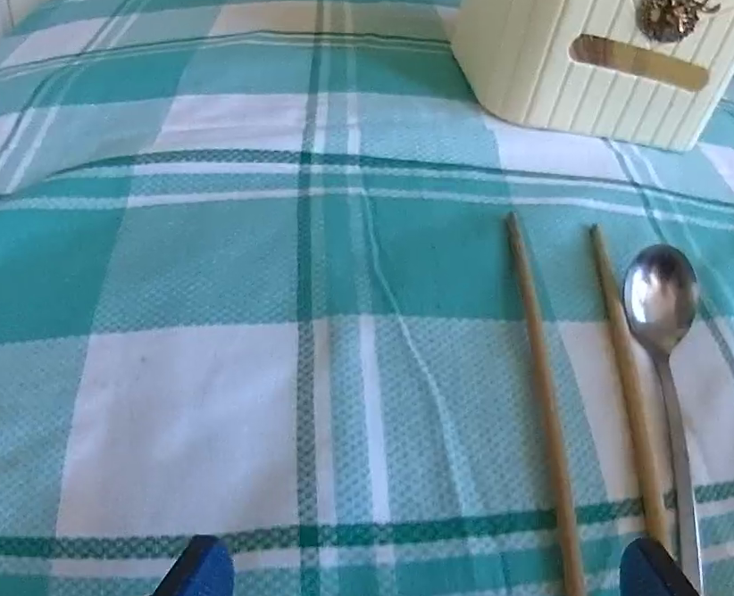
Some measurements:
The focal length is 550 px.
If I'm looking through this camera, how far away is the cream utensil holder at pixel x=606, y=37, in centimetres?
About 25.4 centimetres.
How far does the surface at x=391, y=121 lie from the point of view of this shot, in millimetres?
About 286 millimetres.
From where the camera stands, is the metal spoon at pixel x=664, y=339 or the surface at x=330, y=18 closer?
The metal spoon at pixel x=664, y=339.
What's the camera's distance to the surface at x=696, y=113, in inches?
About 11.5 inches.
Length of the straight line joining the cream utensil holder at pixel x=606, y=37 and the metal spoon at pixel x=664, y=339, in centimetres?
About 16.8 centimetres.
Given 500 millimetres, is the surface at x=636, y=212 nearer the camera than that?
Yep.
